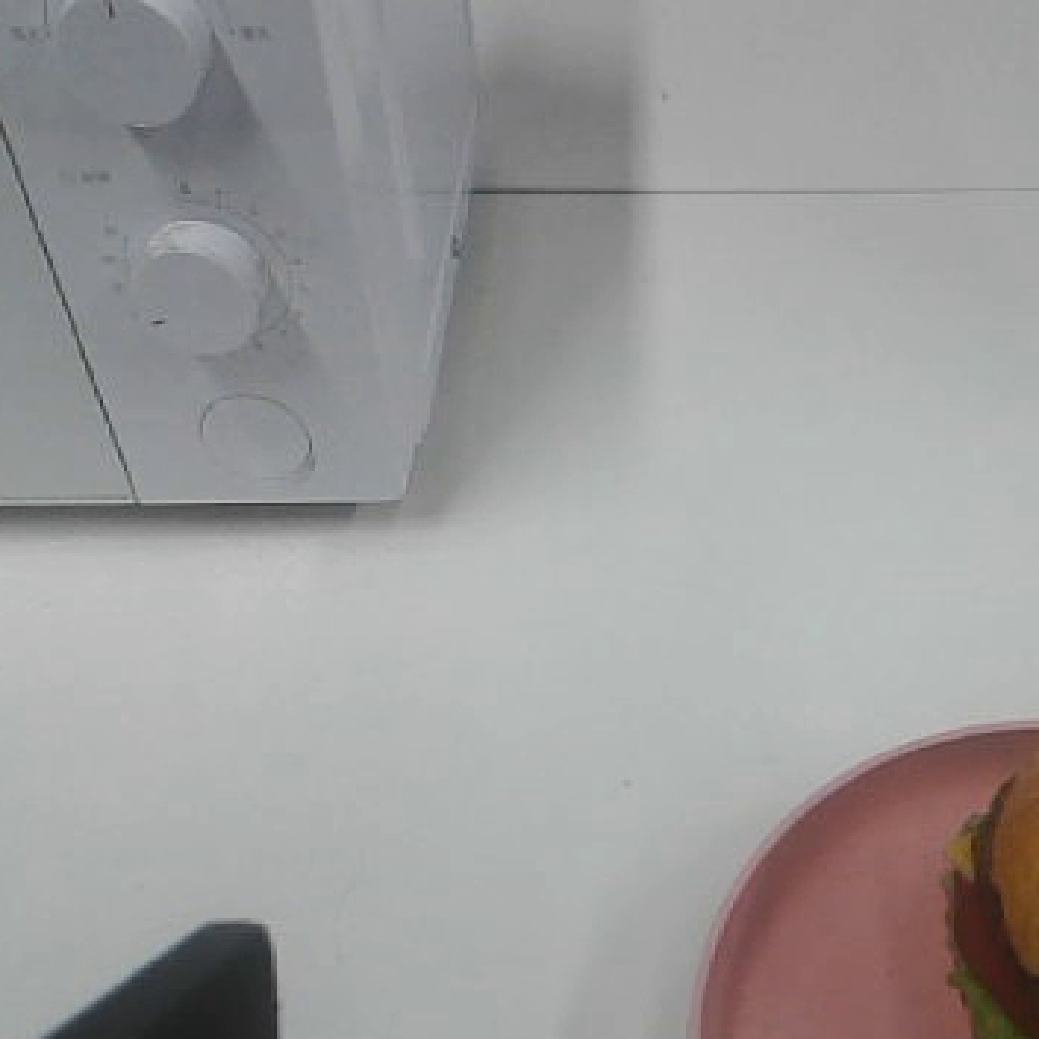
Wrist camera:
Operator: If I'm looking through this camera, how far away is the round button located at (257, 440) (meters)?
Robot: approximately 0.496 m
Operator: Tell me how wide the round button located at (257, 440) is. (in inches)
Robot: approximately 1.4 in
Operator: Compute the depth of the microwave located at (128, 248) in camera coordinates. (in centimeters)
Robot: approximately 44.5 cm
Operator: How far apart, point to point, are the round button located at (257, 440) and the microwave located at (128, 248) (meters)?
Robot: approximately 0.075 m
